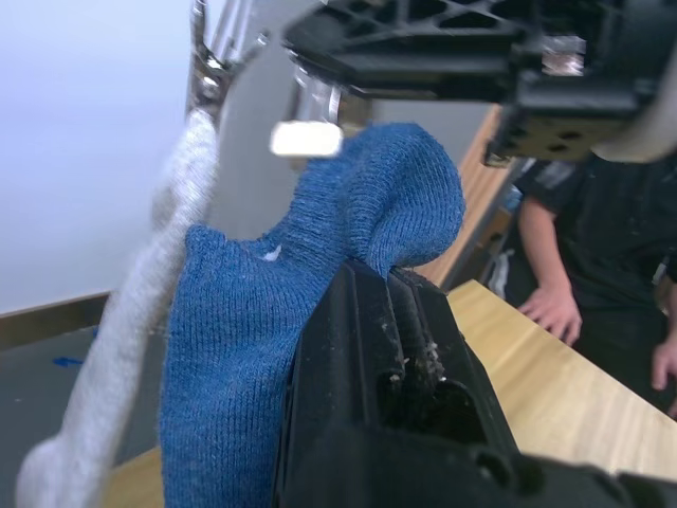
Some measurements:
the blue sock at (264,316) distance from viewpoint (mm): 90
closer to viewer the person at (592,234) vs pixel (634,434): pixel (634,434)
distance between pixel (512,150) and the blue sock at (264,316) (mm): 90
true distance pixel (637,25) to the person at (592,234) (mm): 928
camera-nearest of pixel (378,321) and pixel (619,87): pixel (378,321)
